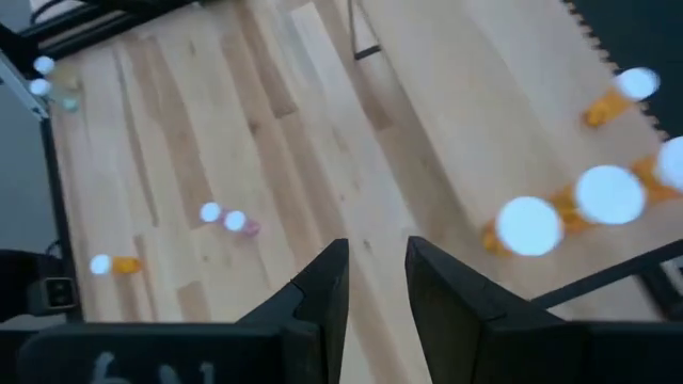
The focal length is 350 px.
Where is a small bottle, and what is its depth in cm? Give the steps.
Location: (525, 233)
Opposite edges: (522, 196), (522, 255)
Size in pixels = 255 - 196 = 59 px
True size ~ 4.4 cm
Depth = focal length * true size / size in pixels = 350 * 4.4 / 59 = 26.1 cm
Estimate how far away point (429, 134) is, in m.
0.35
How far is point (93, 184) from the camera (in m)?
0.55
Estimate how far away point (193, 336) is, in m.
0.04
